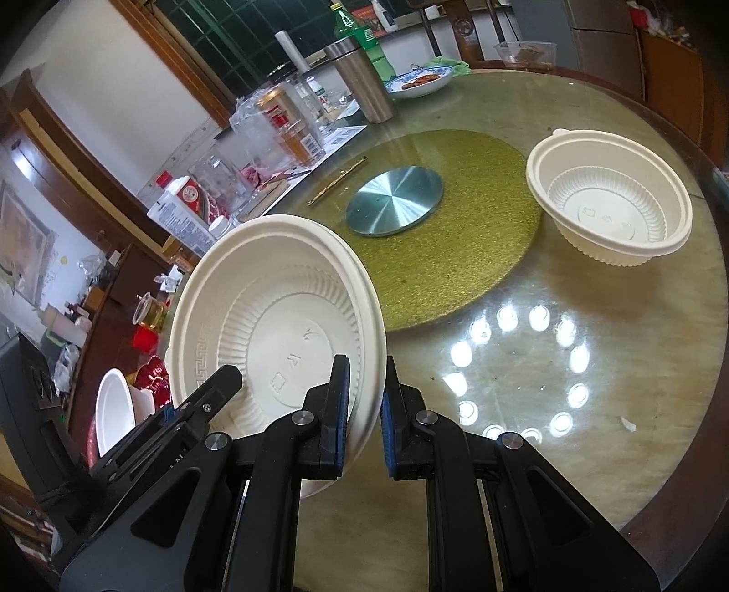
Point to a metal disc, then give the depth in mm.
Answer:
(394, 201), 300 mm

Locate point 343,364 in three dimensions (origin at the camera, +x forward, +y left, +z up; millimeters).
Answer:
(110, 7, -27)

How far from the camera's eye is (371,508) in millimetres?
168

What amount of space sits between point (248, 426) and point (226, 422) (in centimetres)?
1.4

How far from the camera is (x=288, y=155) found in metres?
0.474

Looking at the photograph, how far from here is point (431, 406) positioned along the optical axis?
0.194 metres

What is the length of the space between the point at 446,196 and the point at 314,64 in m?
1.448

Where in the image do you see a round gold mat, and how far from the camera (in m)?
(456, 246), 0.237 m

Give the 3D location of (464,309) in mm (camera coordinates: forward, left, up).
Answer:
(219, -85, -10)

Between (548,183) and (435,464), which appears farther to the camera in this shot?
(548,183)

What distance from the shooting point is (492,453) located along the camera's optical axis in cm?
6.6

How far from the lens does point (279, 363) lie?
165mm

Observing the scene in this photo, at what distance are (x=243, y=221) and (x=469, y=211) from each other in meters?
0.385

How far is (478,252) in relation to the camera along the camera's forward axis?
22.3 cm

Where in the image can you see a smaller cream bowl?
[611,205]

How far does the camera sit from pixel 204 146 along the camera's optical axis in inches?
51.66

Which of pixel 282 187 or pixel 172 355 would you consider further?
pixel 282 187

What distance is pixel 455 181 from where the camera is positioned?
0.920ft

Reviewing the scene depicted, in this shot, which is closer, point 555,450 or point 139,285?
point 555,450

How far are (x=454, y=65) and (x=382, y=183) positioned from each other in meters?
0.545
